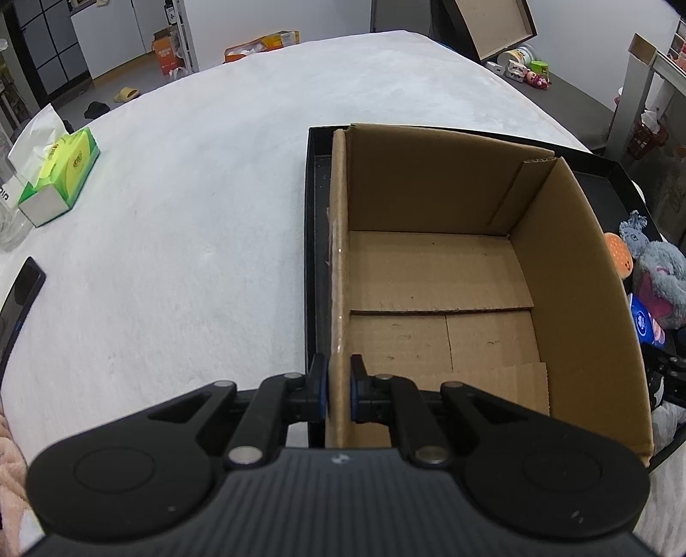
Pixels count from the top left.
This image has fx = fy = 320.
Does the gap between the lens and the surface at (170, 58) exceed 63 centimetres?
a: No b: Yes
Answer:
b: Yes
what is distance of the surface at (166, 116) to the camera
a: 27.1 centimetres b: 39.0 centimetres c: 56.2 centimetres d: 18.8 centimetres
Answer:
b: 39.0 centimetres
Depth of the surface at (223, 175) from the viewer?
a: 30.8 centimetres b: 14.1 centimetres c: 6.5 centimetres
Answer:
a: 30.8 centimetres
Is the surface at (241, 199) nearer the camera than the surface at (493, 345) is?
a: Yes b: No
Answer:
b: No
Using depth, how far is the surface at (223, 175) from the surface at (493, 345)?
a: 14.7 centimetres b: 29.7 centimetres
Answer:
b: 29.7 centimetres
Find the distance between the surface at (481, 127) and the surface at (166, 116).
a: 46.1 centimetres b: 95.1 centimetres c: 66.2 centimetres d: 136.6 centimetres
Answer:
a: 46.1 centimetres
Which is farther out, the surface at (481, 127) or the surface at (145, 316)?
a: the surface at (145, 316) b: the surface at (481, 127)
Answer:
b: the surface at (481, 127)
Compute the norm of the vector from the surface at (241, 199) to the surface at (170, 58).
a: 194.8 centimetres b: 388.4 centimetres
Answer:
a: 194.8 centimetres
